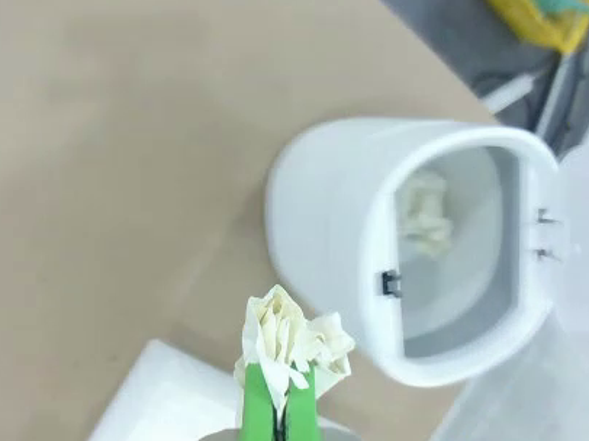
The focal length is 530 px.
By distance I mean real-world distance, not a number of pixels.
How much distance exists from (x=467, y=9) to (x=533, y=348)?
3.380ft

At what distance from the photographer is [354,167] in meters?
0.26

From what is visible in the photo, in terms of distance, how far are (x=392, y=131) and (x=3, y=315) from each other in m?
0.26

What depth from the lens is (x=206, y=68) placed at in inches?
12.48

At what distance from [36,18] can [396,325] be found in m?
0.27

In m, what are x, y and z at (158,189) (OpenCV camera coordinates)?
(-0.085, -0.020, 0.323)

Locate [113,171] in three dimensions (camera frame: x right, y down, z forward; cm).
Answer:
(-11.0, -3.1, 30.9)

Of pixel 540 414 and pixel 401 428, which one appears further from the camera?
pixel 540 414

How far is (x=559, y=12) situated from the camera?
4.600 ft

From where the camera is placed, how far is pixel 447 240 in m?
0.36

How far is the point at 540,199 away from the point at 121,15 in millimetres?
265

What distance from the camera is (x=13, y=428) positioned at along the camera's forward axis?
1.029ft

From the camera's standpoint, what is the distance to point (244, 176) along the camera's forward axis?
341mm

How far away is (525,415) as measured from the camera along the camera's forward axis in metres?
1.35

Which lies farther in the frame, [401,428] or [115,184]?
[401,428]

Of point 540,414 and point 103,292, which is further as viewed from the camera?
point 540,414

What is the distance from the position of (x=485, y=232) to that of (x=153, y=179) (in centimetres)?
21.7

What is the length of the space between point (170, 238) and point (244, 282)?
2.37 inches

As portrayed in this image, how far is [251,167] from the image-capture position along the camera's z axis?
341 mm

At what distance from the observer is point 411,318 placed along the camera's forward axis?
0.34 m

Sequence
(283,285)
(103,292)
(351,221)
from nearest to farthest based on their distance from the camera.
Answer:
(351,221) → (103,292) → (283,285)

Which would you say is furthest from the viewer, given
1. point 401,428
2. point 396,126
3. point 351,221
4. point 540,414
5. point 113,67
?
point 540,414

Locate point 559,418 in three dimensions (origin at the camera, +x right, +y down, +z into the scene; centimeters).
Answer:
(73.5, 53.8, 125.5)
